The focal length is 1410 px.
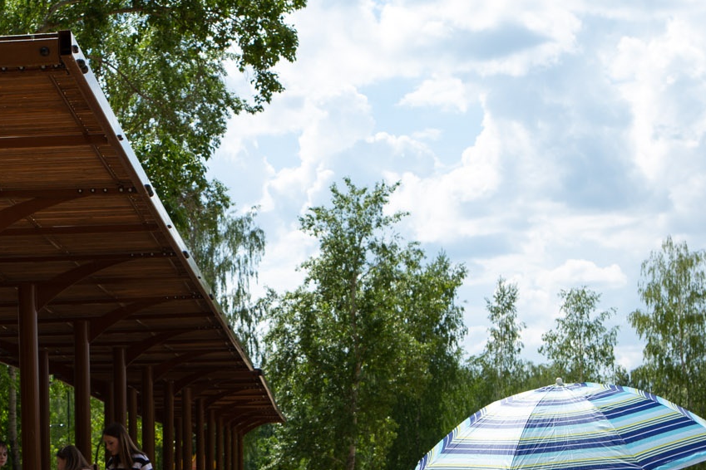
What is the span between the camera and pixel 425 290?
1946 inches

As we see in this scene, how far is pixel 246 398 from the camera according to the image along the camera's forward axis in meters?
30.2

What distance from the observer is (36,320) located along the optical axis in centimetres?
1204

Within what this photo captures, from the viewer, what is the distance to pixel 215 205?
29.3 m

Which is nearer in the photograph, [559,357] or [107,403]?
[107,403]

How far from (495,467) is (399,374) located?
40.6 m

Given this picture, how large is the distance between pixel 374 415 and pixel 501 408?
3979 centimetres

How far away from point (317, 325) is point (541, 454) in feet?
133

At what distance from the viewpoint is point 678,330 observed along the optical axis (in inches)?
2216

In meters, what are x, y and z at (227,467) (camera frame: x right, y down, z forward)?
(-2.86, 5.31, 31.80)

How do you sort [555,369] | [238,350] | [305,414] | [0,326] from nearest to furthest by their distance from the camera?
[0,326] → [238,350] → [305,414] → [555,369]

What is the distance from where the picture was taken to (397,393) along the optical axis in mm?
48471

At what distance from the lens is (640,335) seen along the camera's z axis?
5668 centimetres

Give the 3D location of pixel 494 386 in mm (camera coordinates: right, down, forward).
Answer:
(6826, 7384, 68779)

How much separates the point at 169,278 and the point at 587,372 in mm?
54766

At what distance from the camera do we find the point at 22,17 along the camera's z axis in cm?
2206

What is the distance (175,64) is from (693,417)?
22.6 m

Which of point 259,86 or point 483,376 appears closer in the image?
point 259,86

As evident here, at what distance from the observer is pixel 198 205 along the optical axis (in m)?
29.3

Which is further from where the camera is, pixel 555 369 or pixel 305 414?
pixel 555 369

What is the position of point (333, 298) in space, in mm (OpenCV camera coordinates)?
(-691, 2181, 48189)

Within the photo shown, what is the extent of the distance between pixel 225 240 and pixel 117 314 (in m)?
27.0

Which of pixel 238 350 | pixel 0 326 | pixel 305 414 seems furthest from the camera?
pixel 305 414
